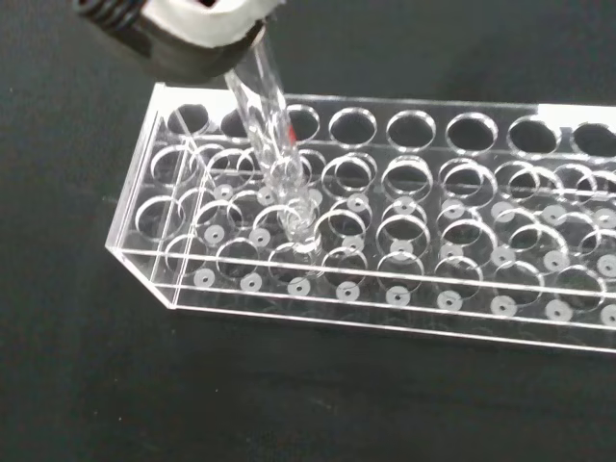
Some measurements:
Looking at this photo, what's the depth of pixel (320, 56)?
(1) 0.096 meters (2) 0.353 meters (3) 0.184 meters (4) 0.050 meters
(2)
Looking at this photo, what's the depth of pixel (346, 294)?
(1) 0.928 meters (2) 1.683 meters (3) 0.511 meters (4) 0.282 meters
(4)
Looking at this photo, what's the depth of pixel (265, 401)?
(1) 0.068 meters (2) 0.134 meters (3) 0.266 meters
(3)
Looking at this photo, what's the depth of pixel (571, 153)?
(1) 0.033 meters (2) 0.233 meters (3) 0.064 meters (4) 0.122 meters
(2)
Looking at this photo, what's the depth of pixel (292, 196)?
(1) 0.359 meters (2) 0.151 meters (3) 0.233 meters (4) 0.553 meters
(3)
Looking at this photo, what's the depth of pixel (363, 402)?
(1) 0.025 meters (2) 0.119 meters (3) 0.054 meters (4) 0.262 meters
(4)
